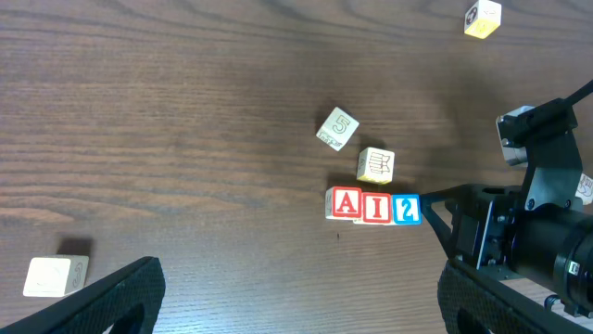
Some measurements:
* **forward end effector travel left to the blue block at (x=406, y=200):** 18.5 centimetres
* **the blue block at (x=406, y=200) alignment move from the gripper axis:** 10.8 centimetres right, 9.0 centimetres down
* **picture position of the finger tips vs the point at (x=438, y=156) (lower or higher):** lower
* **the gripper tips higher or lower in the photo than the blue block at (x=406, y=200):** lower
